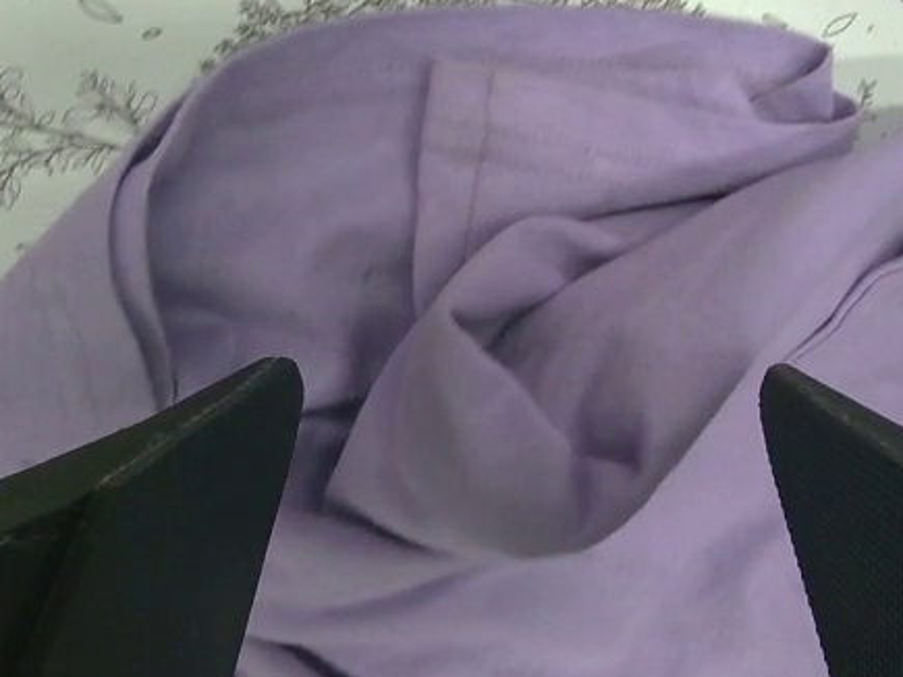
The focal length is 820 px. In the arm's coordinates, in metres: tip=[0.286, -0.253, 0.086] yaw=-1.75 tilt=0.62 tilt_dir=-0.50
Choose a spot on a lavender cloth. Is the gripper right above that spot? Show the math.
Lavender cloth: pixel (532, 239)
Where the gripper would land: (486, 309)
Gap right in the picture ≈ 0.011 m
Gap up in the picture ≈ 0.015 m
Picture right, in the arm's axes = (cos(yaw), sin(yaw)) = (cos(-1.75), sin(-1.75)) = (-0.178, -0.984)
Picture up, in the arm's axes = (-sin(yaw), cos(yaw)) = (0.984, -0.178)
Move = gap right * picture right + gap up * picture up = 0.011 * (-0.178, -0.984) + 0.015 * (0.984, -0.178) = (0.013, -0.013) m
New position = tip + move = (0.286, -0.253) + (0.013, -0.013) = (0.299, -0.266) m
Length of the move = sqrt(0.013^2 + (-0.013)^2) = 0.018 m
Lined up (within 0.02 m)? 0.018 < 0.02, so yes
